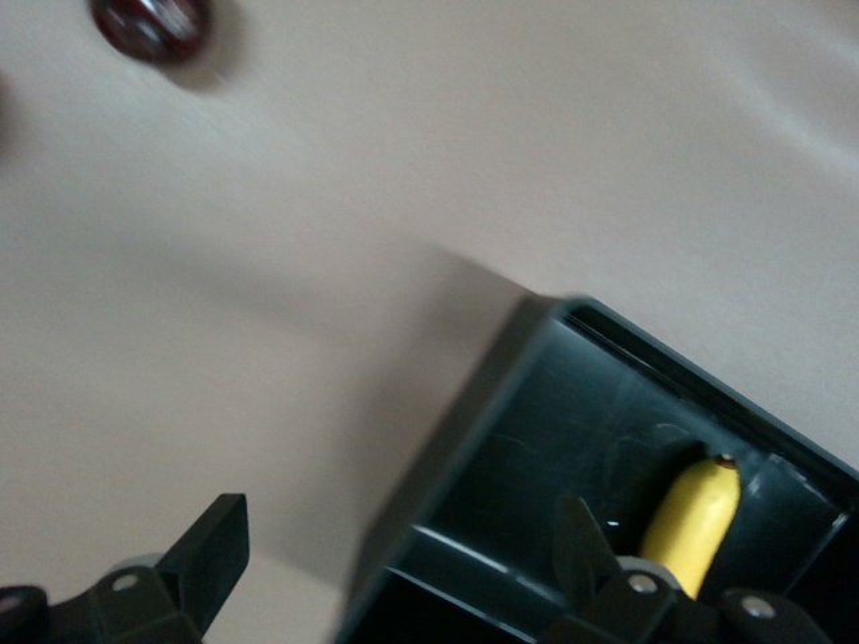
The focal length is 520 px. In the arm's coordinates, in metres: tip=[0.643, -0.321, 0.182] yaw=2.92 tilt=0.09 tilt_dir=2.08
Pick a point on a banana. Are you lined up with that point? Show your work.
Banana: pixel (693, 517)
Where the gripper would land: (402, 378)
Gap right in the image ≈ 0.187 m
Gap up in the image ≈ -0.090 m
Image right, in the arm's axes = (cos(yaw), sin(yaw)) = (cos(2.92), sin(2.92)) = (-0.976, 0.220)
Image up, in the arm's axes = (-sin(yaw), cos(yaw)) = (-0.220, -0.976)
Move = gap right × image right + gap up × image up = 0.187 × (-0.976, 0.220) + (-0.090) × (-0.220, -0.976) = (-0.163, 0.129) m
Target = tip + move = (0.643, -0.321) + (-0.163, 0.129) = (0.480, -0.192) m
Distance to move = √((-0.163)² + 0.129²) = 0.208 m
Lined up (within 0.02 m)? 0.208 ≥ 0.02, so no
